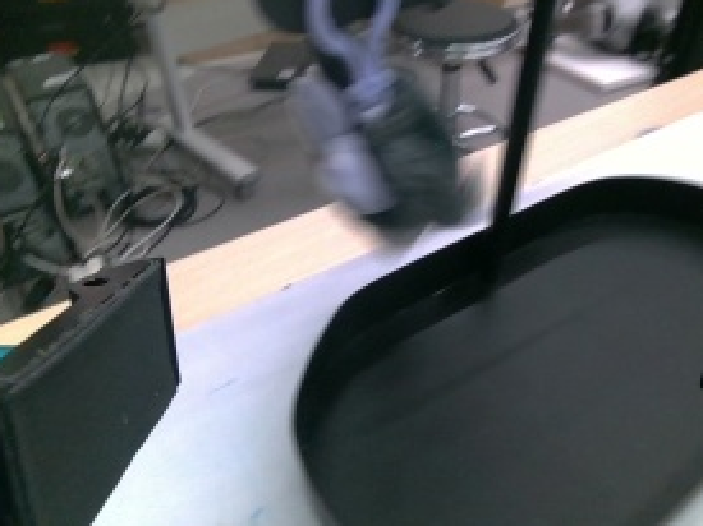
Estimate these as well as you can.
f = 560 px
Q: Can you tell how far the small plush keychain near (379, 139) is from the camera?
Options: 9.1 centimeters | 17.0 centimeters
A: 17.0 centimeters
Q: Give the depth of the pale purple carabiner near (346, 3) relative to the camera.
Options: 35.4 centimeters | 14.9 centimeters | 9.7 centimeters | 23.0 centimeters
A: 14.9 centimeters
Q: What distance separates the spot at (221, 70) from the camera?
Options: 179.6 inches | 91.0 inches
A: 91.0 inches
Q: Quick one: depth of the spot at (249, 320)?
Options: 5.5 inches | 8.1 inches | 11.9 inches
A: 11.9 inches
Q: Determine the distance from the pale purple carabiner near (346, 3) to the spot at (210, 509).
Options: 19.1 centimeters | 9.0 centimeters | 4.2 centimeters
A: 19.1 centimeters
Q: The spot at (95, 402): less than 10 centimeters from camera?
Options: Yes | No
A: Yes
